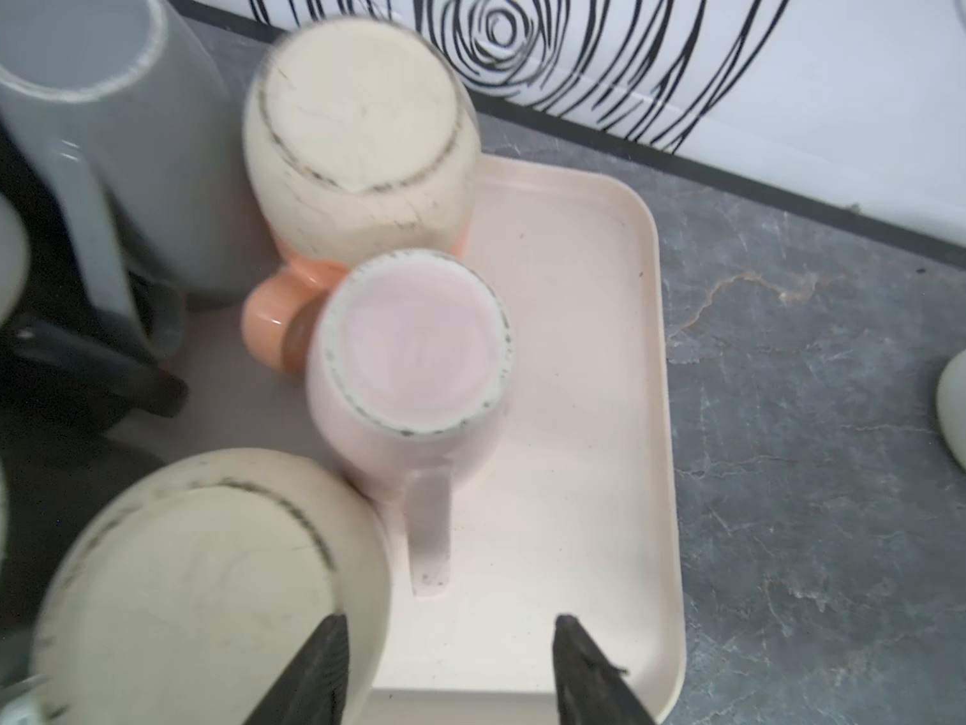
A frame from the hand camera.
Tell me if the tool tip is pointed at the handle at (427, 485) with no more than 3 centimetres of miss. True or false? -> true
sideways and vertical correction to aim the gripper at the mug at (359, 115)? A rough figure will do. -> left: 3 centimetres / up: 10 centimetres
what sideways move puts the gripper in line with the beige tray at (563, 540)? A rough figure will do. -> right: 6 centimetres
The beige tray: how far in front of the fingers, along the direction the hand points? A rough figure will do. -> ~10 centimetres
What's the remaining forward stroke to the handle at (427, 485)? A rough figure will do. -> ~4 centimetres
